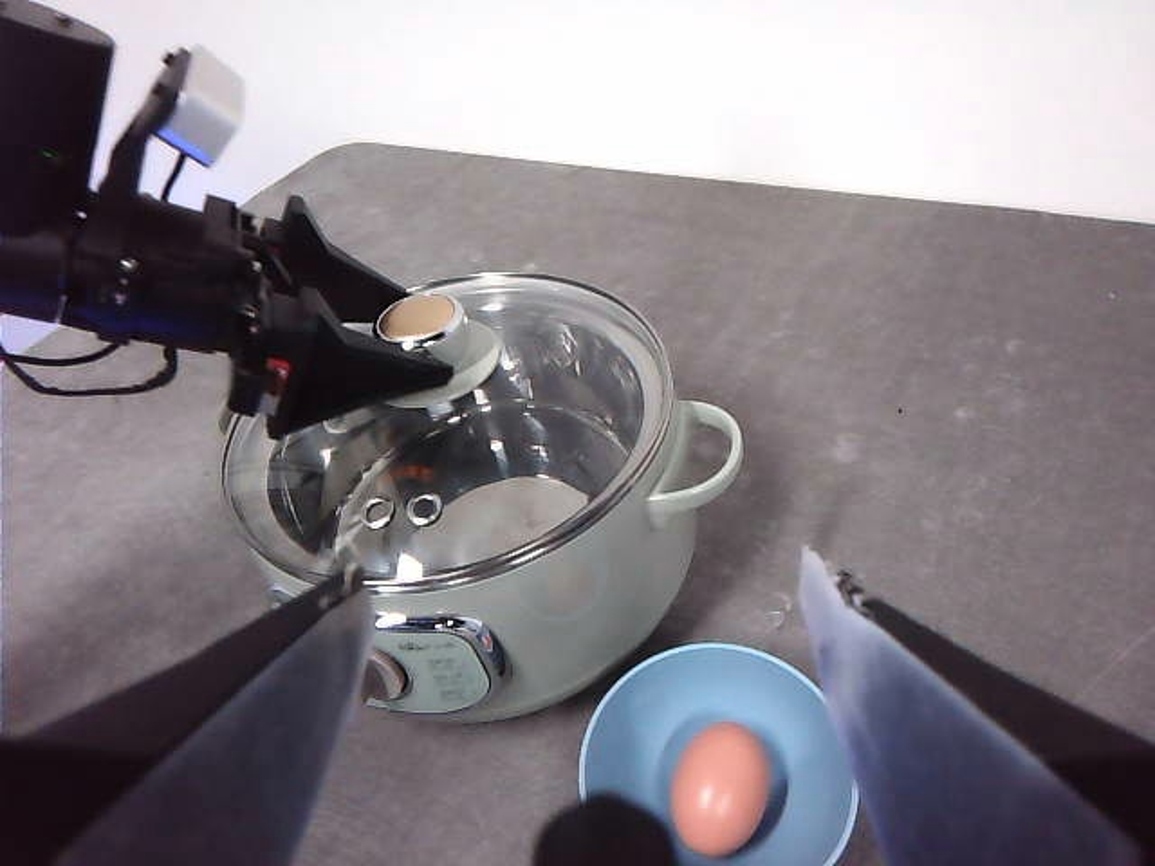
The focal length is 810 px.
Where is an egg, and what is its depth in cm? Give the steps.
Location: (717, 789)
Opposite edges: (673, 773), (766, 804)
Span in the image = sqrt((766 - 673)^2 + (804 - 773)^2) = 98 px
Actual span ≈ 4.3 cm
Distance from the camera = focal length * actual span / span in the image = 810 * 4.3 / 98 = 35.5 cm
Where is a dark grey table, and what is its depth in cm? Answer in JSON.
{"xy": [941, 361], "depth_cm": 59.1}
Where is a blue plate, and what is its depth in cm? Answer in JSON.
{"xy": [623, 731], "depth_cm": 38.8}
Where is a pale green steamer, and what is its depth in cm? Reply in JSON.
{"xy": [623, 549], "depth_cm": 38.1}
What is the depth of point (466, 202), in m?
0.887
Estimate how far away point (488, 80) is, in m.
0.900
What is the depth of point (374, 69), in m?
0.965
